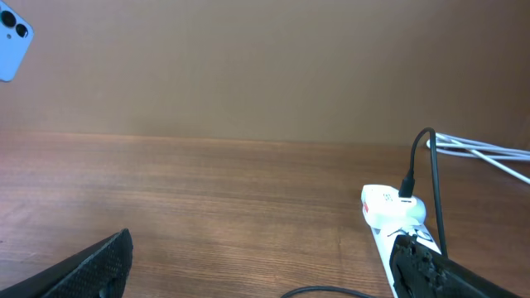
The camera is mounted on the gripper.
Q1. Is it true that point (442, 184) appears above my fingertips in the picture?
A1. Yes

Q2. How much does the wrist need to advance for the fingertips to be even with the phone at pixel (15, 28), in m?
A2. 0.179 m

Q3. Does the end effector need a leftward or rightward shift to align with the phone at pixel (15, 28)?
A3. Left

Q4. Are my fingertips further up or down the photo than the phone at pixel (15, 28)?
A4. Down

